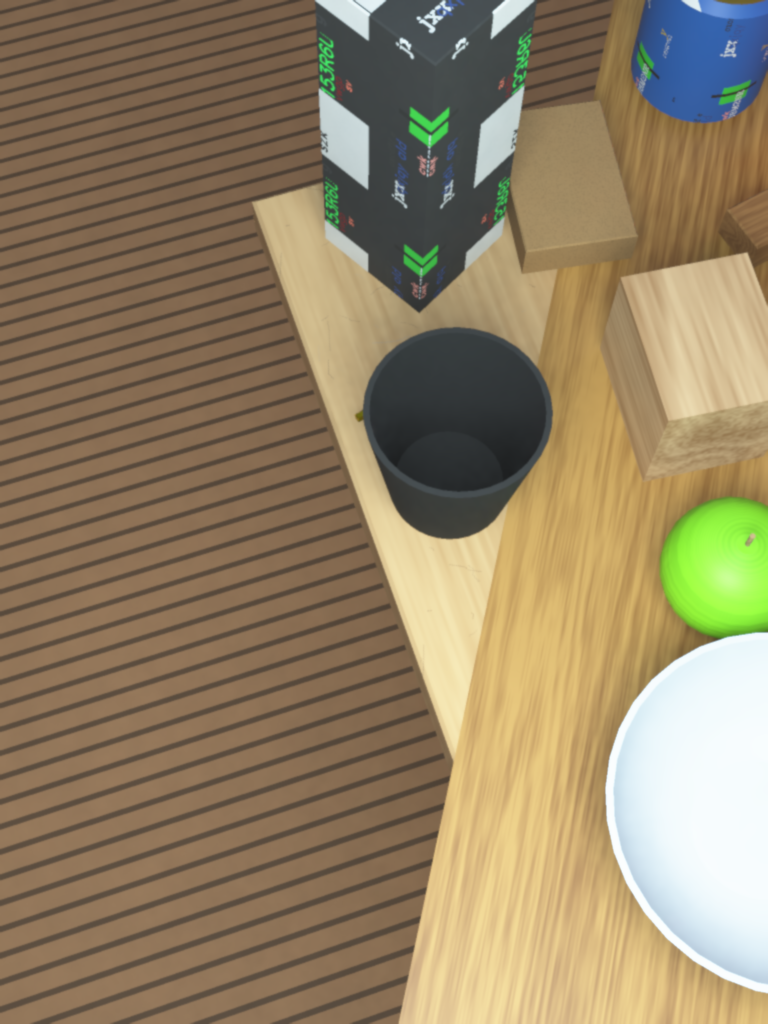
Input: depth of the box located at (567, 191)
Output: That's 806 mm.
Input: From where this photo was taken, how far away is the block located at (690, 365)?
Output: 713 mm, roughly.
Input: Do you think pixel (328, 113) or pixel (309, 102) is closer to the camera?
Output: The nearer one is pixel (328, 113).
